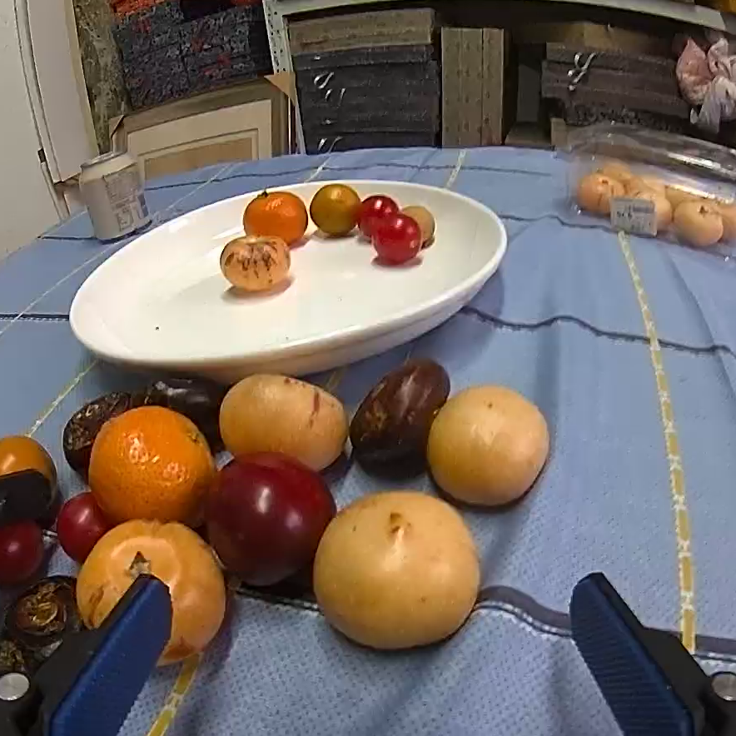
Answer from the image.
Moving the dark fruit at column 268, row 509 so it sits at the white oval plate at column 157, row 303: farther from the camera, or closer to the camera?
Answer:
farther
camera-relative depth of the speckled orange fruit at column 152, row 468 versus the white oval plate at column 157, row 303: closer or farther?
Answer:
closer
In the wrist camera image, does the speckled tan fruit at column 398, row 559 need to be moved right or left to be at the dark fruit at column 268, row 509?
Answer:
left
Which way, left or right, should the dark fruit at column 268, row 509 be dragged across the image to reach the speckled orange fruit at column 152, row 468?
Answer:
left
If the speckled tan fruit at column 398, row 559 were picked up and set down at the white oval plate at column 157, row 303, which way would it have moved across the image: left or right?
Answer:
left
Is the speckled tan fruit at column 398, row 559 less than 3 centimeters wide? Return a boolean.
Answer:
false
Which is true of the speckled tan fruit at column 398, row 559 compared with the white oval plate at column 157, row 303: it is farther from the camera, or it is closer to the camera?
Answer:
closer
